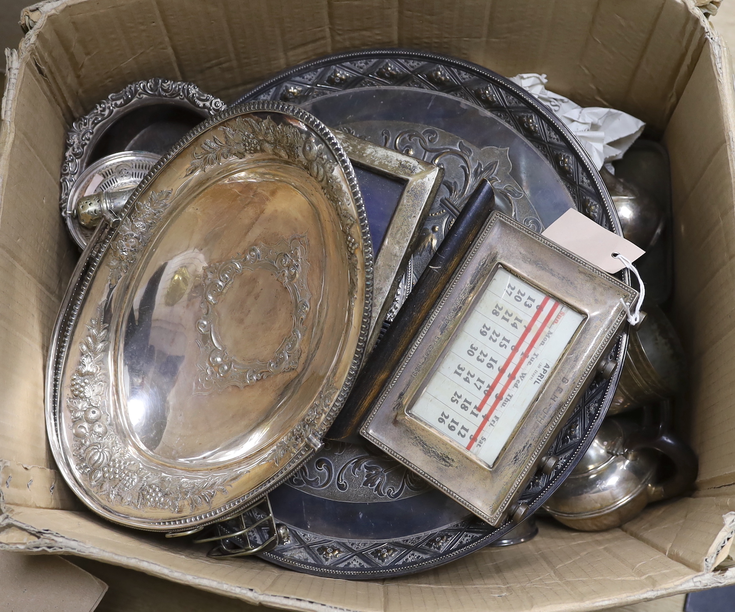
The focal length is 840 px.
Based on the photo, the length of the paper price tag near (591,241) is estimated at 6.5 cm.
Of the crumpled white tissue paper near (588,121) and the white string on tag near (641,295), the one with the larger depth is the crumpled white tissue paper.
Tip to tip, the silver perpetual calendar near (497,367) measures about 18.0 cm.
